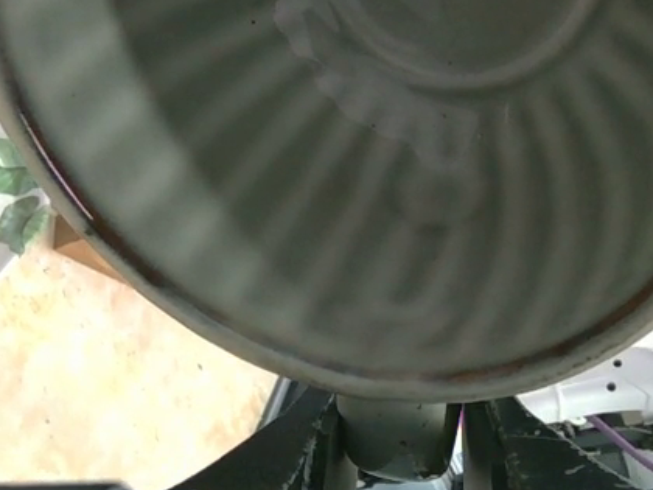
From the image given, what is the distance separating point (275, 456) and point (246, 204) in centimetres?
4.4

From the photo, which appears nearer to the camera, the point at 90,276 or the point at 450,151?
the point at 450,151

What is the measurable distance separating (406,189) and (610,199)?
35 mm

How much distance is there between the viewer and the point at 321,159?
118 mm

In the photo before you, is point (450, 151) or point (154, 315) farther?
point (154, 315)

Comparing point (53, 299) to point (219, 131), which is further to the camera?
point (53, 299)

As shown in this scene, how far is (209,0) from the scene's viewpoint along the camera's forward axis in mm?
114

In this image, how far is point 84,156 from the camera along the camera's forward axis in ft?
0.341

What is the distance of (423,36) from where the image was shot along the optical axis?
0.115 m

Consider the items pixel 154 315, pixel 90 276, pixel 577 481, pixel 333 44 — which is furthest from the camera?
pixel 154 315

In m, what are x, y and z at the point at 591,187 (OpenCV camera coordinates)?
(0.040, -0.009, 0.099)

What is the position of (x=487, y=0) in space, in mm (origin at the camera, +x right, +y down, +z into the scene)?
(26, -39, 108)

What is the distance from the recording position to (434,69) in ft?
0.381

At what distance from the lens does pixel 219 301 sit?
0.350 ft

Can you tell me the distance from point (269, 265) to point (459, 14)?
52 mm

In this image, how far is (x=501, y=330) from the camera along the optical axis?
0.328 ft

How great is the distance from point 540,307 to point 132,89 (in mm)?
71

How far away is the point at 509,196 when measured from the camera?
108 mm

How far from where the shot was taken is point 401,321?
0.107m

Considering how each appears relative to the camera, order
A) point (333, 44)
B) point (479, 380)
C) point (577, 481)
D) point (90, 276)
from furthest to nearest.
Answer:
point (90, 276) → point (333, 44) → point (479, 380) → point (577, 481)

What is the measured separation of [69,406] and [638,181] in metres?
0.394

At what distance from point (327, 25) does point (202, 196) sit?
36 mm

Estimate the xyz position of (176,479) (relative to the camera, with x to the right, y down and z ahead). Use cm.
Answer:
(-10.5, 16.6, 48.1)
